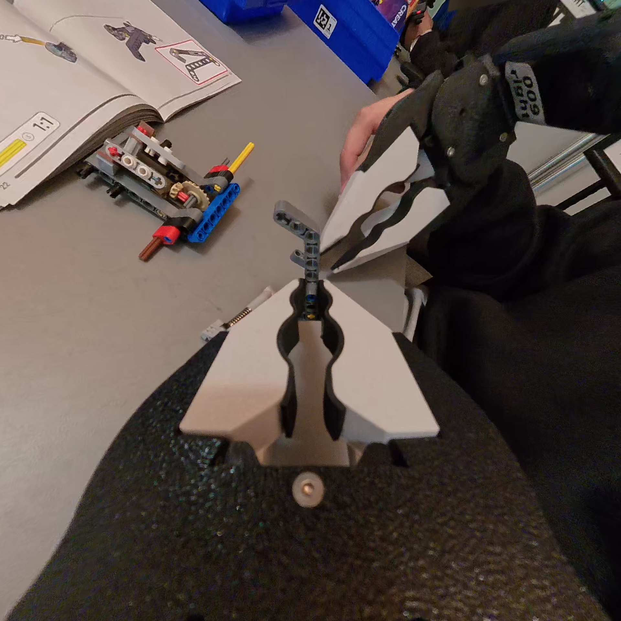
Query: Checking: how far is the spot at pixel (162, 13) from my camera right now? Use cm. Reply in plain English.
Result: Its depth is about 25.3 cm.
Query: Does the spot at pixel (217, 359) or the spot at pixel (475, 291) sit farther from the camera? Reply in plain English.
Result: Farther: the spot at pixel (475, 291)
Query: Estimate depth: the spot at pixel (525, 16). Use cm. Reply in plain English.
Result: The spot at pixel (525, 16) sits about 76.5 cm away.
